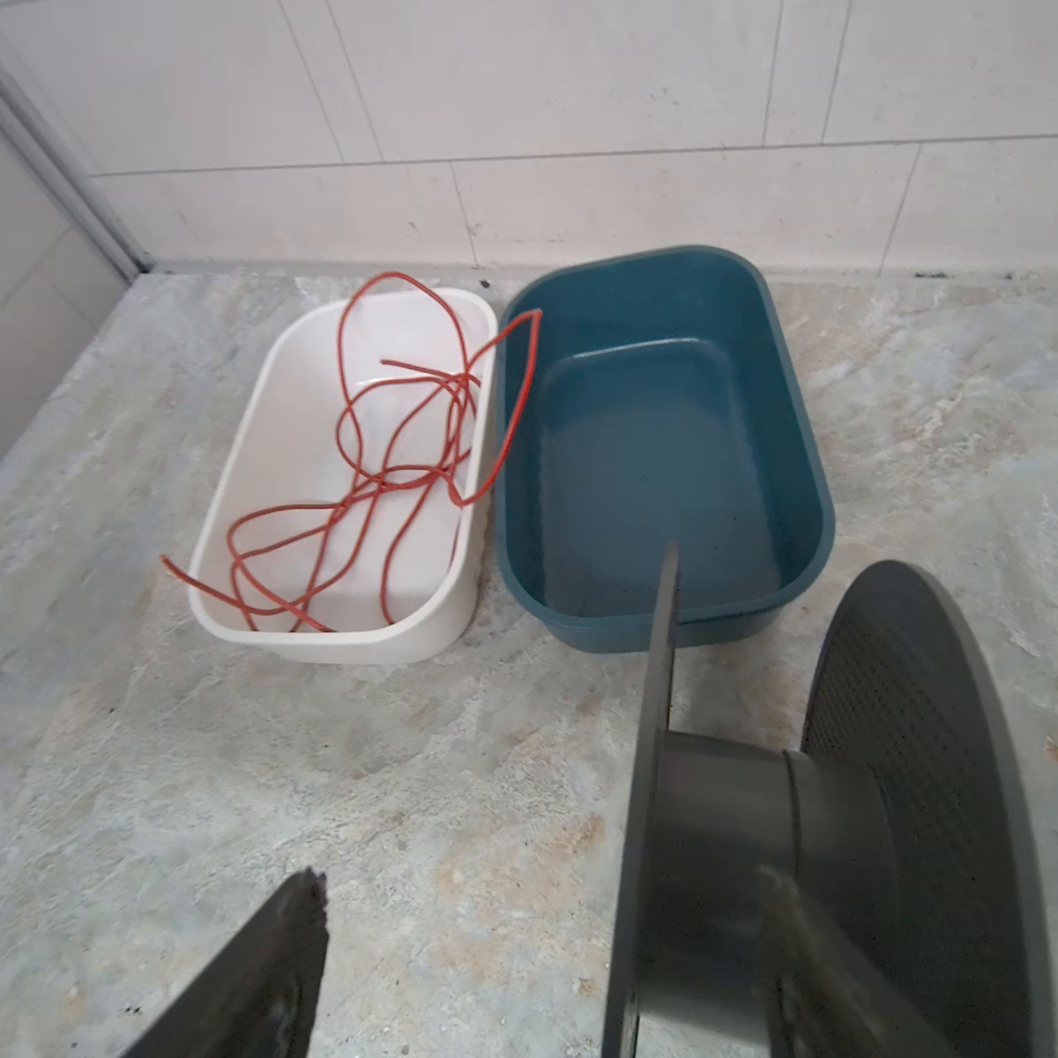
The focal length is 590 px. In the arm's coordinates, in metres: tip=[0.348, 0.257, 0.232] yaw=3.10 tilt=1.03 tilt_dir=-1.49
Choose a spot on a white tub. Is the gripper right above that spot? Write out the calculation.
White tub: at (362, 653)
Where the gripper would land: (626, 942)
Offset right in the picture ≈ -0.126 m
Offset up in the picture ≈ 0.126 m
Picture right, in the arm's axes = (cos(yaw), sin(yaw)) = (cos(3.10), sin(3.10)) = (-0.999, 0.042)
Picture up, in the arm's axes = (-sin(yaw), cos(yaw)) = (-0.042, -0.999)
Move = offset right × picture right + offset up × picture up = -0.126 × (-0.999, 0.042) + 0.126 × (-0.042, -0.999) = (0.121, -0.131) m
Goal = tip + move = (0.348, 0.257) + (0.121, -0.131) = (0.469, 0.126) m
Length of the move = √(0.121² + (-0.131)²) = 0.178 m
Lined up (within 0.02 m)? 0.178 ≥ 0.02, so no
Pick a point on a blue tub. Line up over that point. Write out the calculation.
Blue tub: at (810, 477)
Where the gripper would land: (626, 942)
Offset right in the picture ≈ 0.112 m
Offset up in the picture ≈ 0.181 m
Picture right, in the arm's axes = (cos(yaw), sin(yaw)) = (cos(3.10), sin(3.10)) = (-0.999, 0.042)
Picture up, in the arm's axes = (-sin(yaw), cos(yaw)) = (-0.042, -0.999)
Move = offset right × picture right + offset up × picture up = 0.112 × (-0.999, 0.042) + 0.181 × (-0.042, -0.999) = (-0.119, -0.176) m
Goal = tip + move = (0.348, 0.257) + (-0.119, -0.176) = (0.229, 0.081) m
Length of the move = √((-0.119)² + (-0.176)²) = 0.212 m
Already lined up (within 0.02 m)? 0.212 ≥ 0.02, so no
